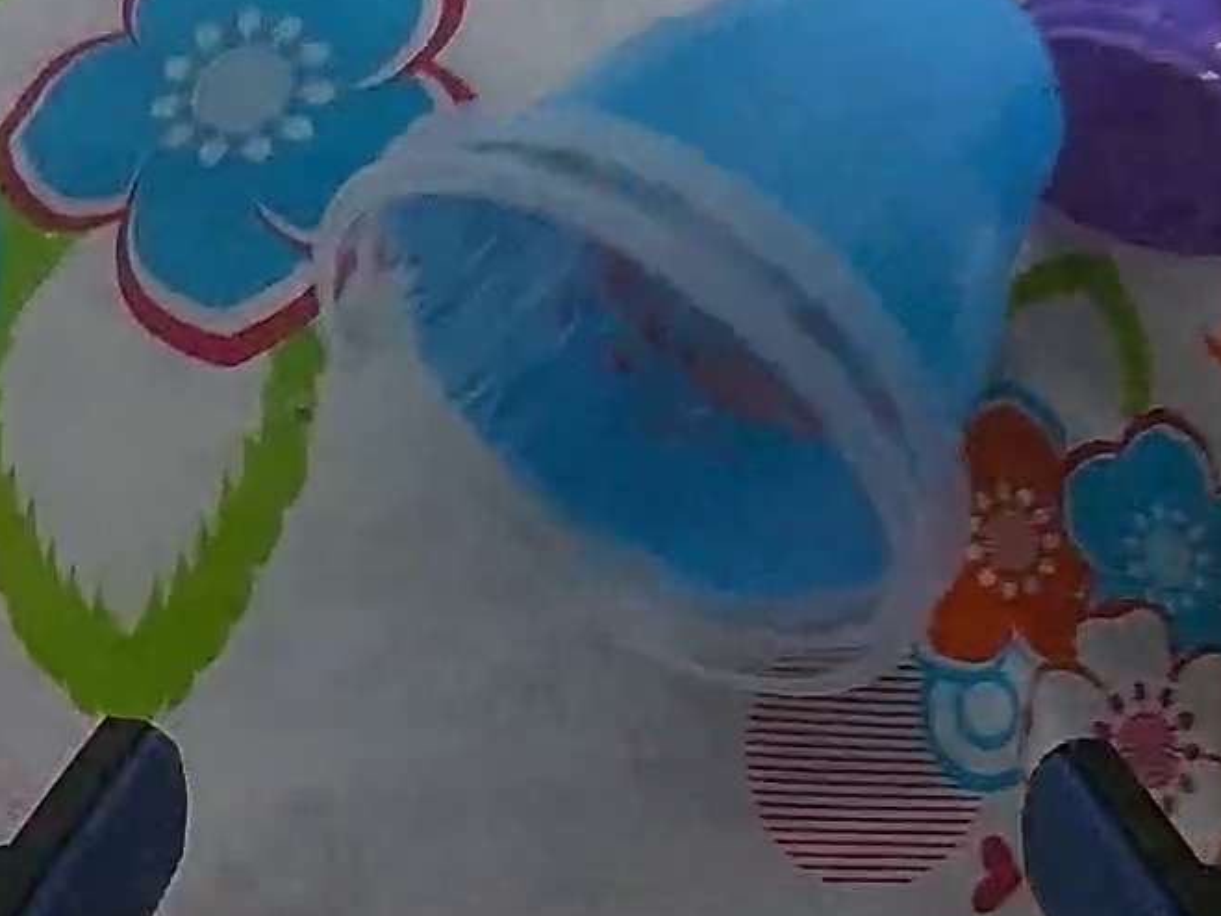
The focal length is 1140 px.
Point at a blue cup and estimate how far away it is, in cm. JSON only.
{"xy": [714, 293], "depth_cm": 9.4}
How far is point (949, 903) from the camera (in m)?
0.141
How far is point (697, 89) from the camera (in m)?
0.112
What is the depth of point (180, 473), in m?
0.157
